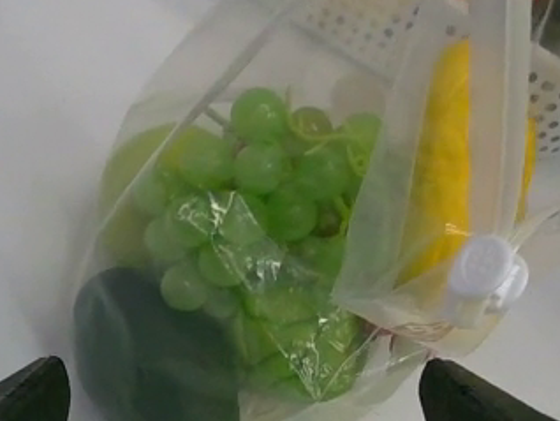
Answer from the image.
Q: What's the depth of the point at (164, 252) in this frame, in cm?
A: 25 cm
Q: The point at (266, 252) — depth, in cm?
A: 24 cm
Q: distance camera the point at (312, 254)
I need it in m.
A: 0.24 m
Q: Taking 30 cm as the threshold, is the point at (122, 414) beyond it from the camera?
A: No
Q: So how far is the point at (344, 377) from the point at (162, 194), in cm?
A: 9 cm
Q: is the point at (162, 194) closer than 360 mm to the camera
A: Yes
